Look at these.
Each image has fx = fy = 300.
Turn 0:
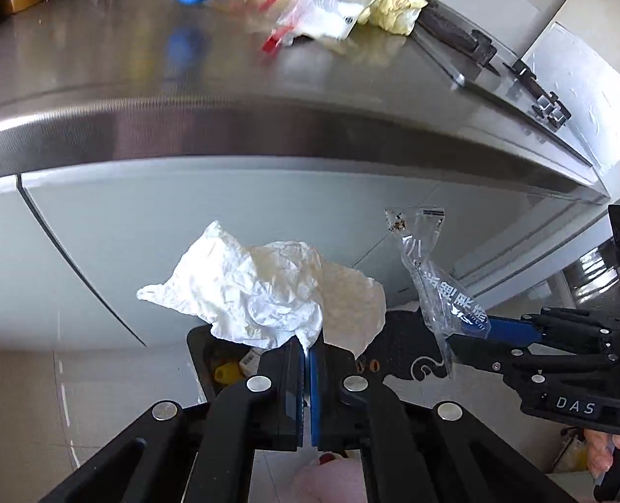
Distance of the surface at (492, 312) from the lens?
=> ~114.3 cm
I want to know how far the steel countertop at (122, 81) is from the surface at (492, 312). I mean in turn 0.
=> ~141.6 cm
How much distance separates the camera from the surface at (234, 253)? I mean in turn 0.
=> ~9.4 cm
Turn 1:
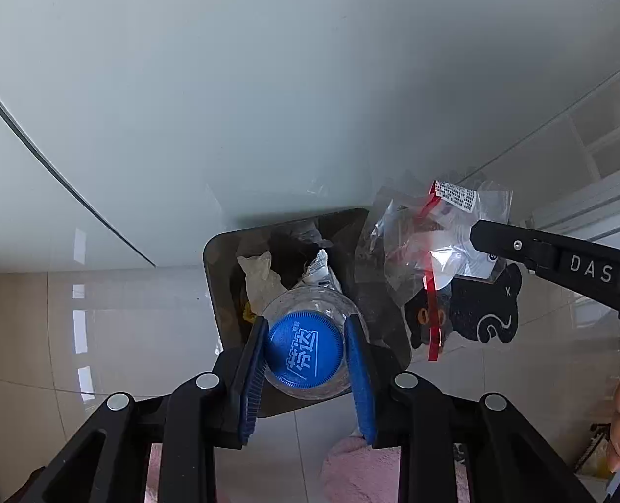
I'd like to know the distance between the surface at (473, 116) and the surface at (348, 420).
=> ~68.1 cm
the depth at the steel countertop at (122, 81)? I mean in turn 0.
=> ~10.9 cm
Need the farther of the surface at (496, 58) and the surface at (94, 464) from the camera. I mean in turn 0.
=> the surface at (496, 58)
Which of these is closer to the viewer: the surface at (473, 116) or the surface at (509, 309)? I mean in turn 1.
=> the surface at (473, 116)
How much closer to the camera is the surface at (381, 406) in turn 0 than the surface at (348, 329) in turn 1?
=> 4.7 cm
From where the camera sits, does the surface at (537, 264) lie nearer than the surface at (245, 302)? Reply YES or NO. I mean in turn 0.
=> NO
